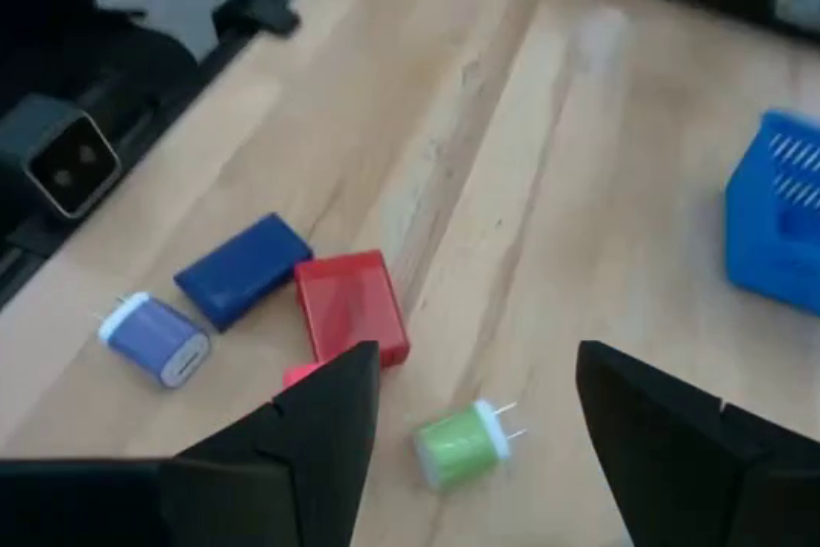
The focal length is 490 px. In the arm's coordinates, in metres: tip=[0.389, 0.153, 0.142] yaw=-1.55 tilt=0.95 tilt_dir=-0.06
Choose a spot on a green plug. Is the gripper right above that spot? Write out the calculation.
Green plug: at (463, 441)
Spot straight below the gripper: (419, 484)
Error right in the image ≈ 0.015 m
Error up in the image ≈ 0.012 m
Image right, in the arm's axes = (cos(yaw), sin(yaw)) = (cos(-1.55), sin(-1.55)) = (0.021, -1.000)
Image up, in the arm's axes = (-sin(yaw), cos(yaw)) = (1.000, 0.021)
Move = error right · image right + error up · image up = 0.015 · (0.021, -1.000) + 0.012 · (1.000, 0.021) = (0.012, -0.015) m
New position = tip + move = (0.389, 0.153) + (0.012, -0.015) = (0.401, 0.138) m
Distance to move = √(0.012² + (-0.015)²) = 0.019 m
Lined up (within 0.02 m)? 0.019 < 0.02, so yes
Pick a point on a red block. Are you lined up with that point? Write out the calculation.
Red block: at (348, 309)
Spot straight below the gripper: (419, 484)
Error right in the image ≈ -0.038 m
Error up in the image ≈ 0.069 m
Image right, in the arm's axes = (cos(yaw), sin(yaw)) = (cos(-1.55), sin(-1.55)) = (0.021, -1.000)
Image up, in the arm's axes = (-sin(yaw), cos(yaw)) = (1.000, 0.021)
Move = error right · image right + error up · image up = -0.038 · (0.021, -1.000) + 0.069 · (1.000, 0.021) = (0.068, 0.039) m
New position = tip + move = (0.389, 0.153) + (0.068, 0.039) = (0.457, 0.192) m
Distance to move = √(0.068² + 0.039²) = 0.078 m
Lined up (within 0.02 m)? 0.078 ≥ 0.02, so no
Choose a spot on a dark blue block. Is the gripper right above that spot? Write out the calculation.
Dark blue block: at (243, 272)
Spot straight below the gripper: (419, 484)
Error right in the image ≈ -0.091 m
Error up in the image ≈ 0.090 m
Image right, in the arm's axes = (cos(yaw), sin(yaw)) = (cos(-1.55), sin(-1.55)) = (0.021, -1.000)
Image up, in the arm's axes = (-sin(yaw), cos(yaw)) = (1.000, 0.021)
Move = error right · image right + error up · image up = -0.091 · (0.021, -1.000) + 0.090 · (1.000, 0.021) = (0.088, 0.093) m
New position = tip + move = (0.389, 0.153) + (0.088, 0.093) = (0.477, 0.246) m
Distance to move = √(0.088² + 0.093²) = 0.128 m
Lined up (within 0.02 m)? 0.128 ≥ 0.02, so no
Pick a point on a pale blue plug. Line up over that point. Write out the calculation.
Pale blue plug: at (158, 338)
Spot straight below the gripper: (419, 484)
Error right in the image ≈ -0.116 m
Error up in the image ≈ 0.048 m
Image right, in the arm's axes = (cos(yaw), sin(yaw)) = (cos(-1.55), sin(-1.55)) = (0.021, -1.000)
Image up, in the arm's axes = (-sin(yaw), cos(yaw)) = (1.000, 0.021)
Move = error right · image right + error up · image up = -0.116 · (0.021, -1.000) + 0.048 · (1.000, 0.021) = (0.046, 0.117) m
New position = tip + move = (0.389, 0.153) + (0.046, 0.117) = (0.435, 0.270) m
Distance to move = √(0.046² + 0.117²) = 0.126 m
Lined up already (within 0.02 m)? 0.126 ≥ 0.02, so no
